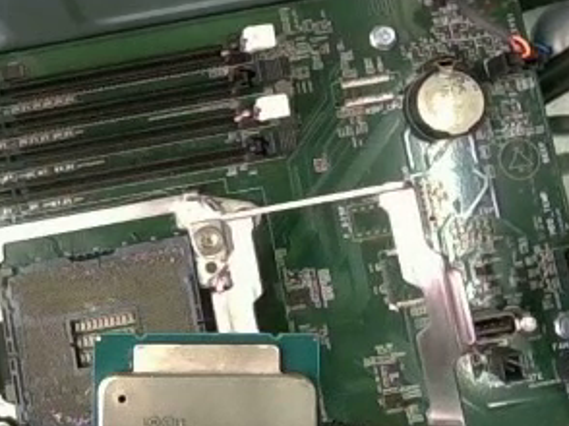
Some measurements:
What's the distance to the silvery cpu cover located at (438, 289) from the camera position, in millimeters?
242 millimeters from the camera.
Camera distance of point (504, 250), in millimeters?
Roughly 245 millimeters.
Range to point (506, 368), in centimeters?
About 24.2 centimeters.
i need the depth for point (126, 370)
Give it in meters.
Roughly 0.155 meters from the viewpoint.
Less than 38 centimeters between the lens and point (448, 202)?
yes
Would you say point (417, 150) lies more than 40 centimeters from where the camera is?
no
